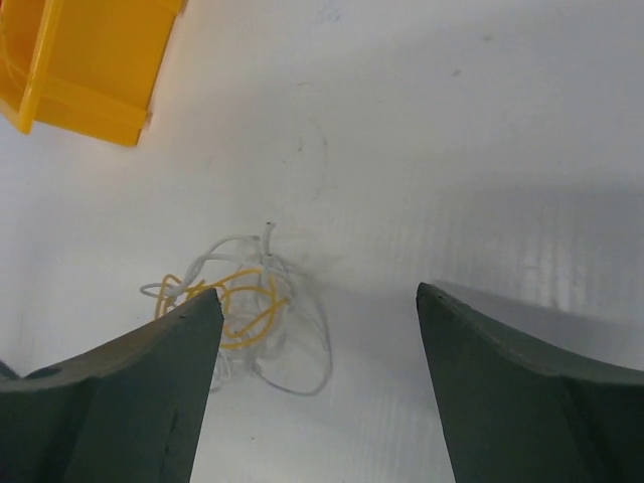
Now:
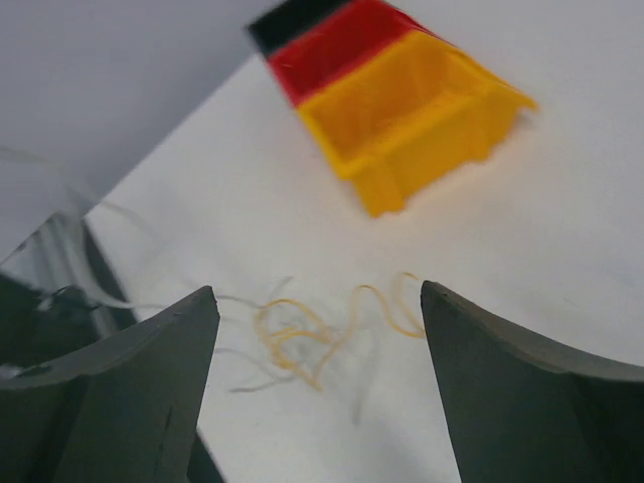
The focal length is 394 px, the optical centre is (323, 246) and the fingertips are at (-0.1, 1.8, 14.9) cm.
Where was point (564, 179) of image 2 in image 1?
out of view
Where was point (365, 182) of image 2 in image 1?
[66, 119]
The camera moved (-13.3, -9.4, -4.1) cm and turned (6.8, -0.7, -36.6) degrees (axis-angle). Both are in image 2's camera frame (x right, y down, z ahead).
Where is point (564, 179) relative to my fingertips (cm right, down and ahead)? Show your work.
Same point in image 1: out of view, so can't triangulate
Depth ≈ 31.7 cm
Right of the camera ≈ 19.6 cm
Down from the camera ≈ -5.5 cm
From the fingertips = (right, down, depth) − fingertips = (19.6, -5.5, 31.7) − (-0.1, 1.8, 14.9) = (19.7, -7.3, 16.8) cm
If I closed now, would that point be between the fingertips? no
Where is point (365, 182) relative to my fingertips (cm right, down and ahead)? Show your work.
Same point in image 1: (66, 119)
Lens distortion: small
With the camera's turn undone = (66, 119) rotated by (-6.8, 0.7, 36.6) degrees = (190, 49)
Shift in x = 190 − 365 = -175 px
Pixels from centre = 190 − 323 = -133 px
Depth = (focal length × move right − pixels from centre × move ahead) / shift = (394 × (-13.3) − (-133) × (-4.1)) / (-175) = (-5240.2 − 545.3) / (-175) = -5785.5 / (-175) = 33.1 cm
Right of the camera = (x − centre x) × depth / focal length = (365 − 323) × 33.1 / 394 = 3.5 cm
Down from the camera = (y − centre y) × depth / focal length = (182 − 246) × 33.1 / 394 = -5.4 cm
From the fingertips = (right, down, depth) − fingertips = (3.5, -5.4, 33.1) − (-0.1, 1.8, 14.9) = (3.6, -7.2, 18.2) cm
If I closed now, would that point be between the fingertips? no
